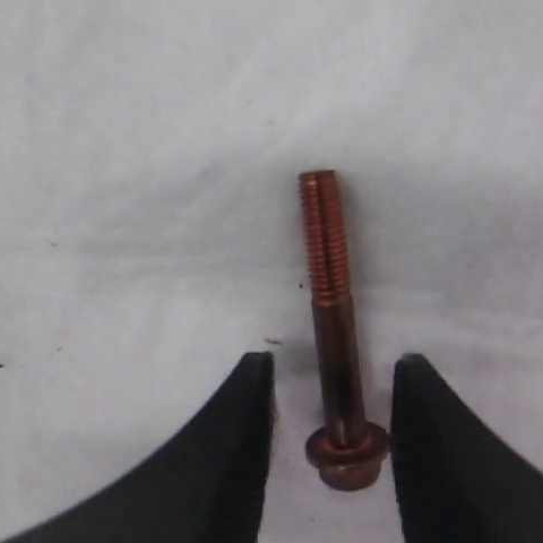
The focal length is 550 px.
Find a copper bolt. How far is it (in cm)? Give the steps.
Location: (347, 449)
Edge pixels: (339, 187), (348, 490)
Size in the image = √((348 − 339)² + (490 − 187)²) = 303 px
Physical size ≈ 7.4 cm
Distance = focal length × physical size ÷ size in the image = 550 × 7.4 ÷ 303 = 13.4 cm
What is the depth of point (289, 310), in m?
0.143
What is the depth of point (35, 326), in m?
0.135
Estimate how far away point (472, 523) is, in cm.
6.8
